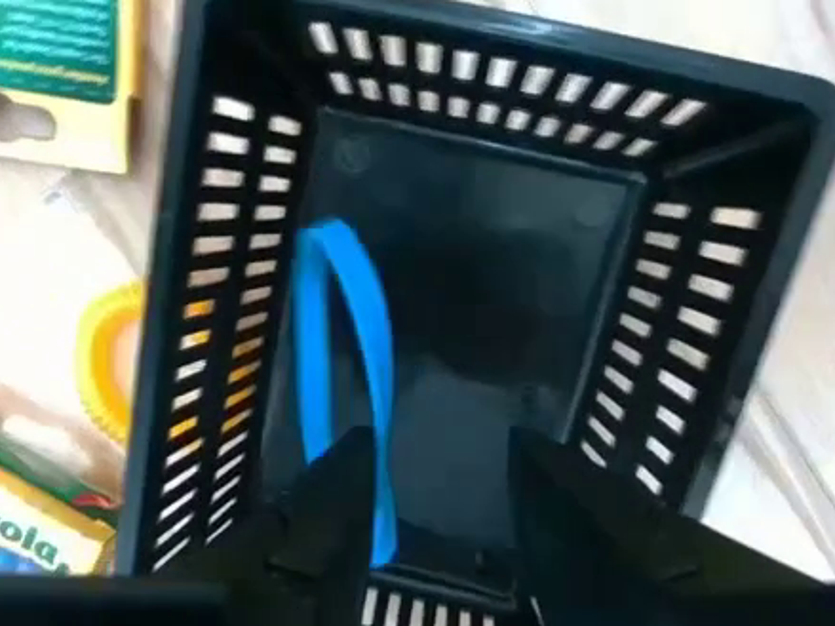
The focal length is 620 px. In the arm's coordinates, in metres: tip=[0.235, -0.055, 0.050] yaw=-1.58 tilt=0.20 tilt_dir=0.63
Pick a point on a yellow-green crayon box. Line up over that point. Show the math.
Yellow-green crayon box: pixel (27, 59)
Going straight down, the gripper lands at: (450, 370)
Gap right in the picture ≈ -0.107 m
Gap up in the picture ≈ 0.079 m
Picture right, in the arm's axes = (cos(yaw), sin(yaw)) = (cos(-1.58), sin(-1.58)) = (-0.009, -1.000)
Picture up, in the arm's axes = (-sin(yaw), cos(yaw)) = (1.000, -0.009)
Move = gap right × picture right + gap up × picture up = -0.107 × (-0.009, -1.000) + 0.079 × (1.000, -0.009) = (0.080, 0.106) m
New position = tip + move = (0.235, -0.055) + (0.080, 0.106) = (0.315, 0.051) m
Length of the move = √(0.080² + 0.106²) = 0.133 m
Lined up before the move (within 0.02 m)? 0.133 ≥ 0.02, so no
